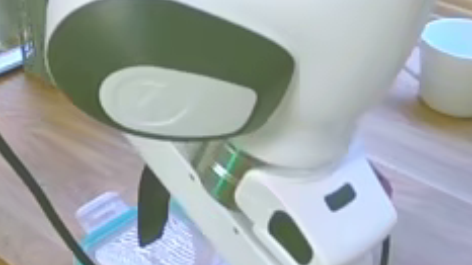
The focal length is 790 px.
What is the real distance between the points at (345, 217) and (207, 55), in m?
0.146
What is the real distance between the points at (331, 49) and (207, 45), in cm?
5.8
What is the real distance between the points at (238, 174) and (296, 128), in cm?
4.8
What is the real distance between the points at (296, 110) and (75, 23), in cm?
11.5
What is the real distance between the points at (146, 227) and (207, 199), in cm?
10.4
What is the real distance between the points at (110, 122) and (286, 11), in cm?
9.3
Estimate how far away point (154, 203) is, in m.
0.562
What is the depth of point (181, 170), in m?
0.507
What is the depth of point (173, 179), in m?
0.518
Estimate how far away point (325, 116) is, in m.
0.377
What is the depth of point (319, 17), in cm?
33.6
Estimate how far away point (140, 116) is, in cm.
35.5
